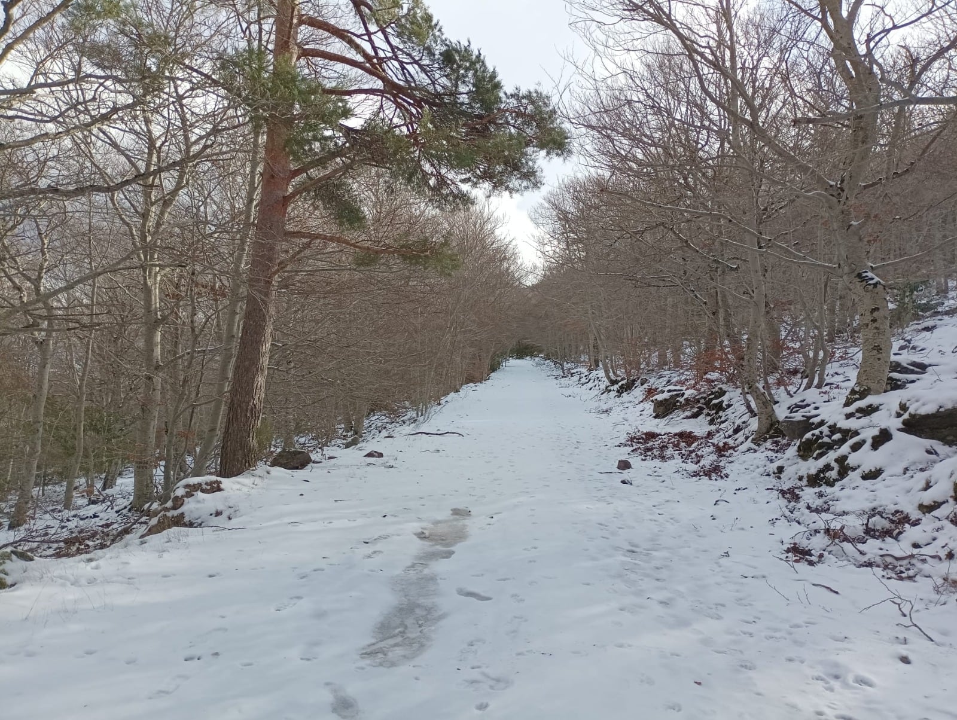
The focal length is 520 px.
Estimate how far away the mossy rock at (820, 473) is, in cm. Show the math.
Endpoints: (806, 482), (834, 468)
True span ≈ 35.9 cm
Apparent span = √((834 − 806)² + (482 − 468)²) = 31 px
Depth = focal length × true span ÷ apparent span = 520 × 35.9 ÷ 31 = 602.2 cm
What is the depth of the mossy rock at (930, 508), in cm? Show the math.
Endpoints: (917, 506), (947, 502)
True span ≈ 25.7 cm
Apparent span = √((947 − 917)² + (506 − 502)²) = 30 px
Depth = focal length × true span ÷ apparent span = 520 × 25.7 ÷ 30 = 445.5 cm
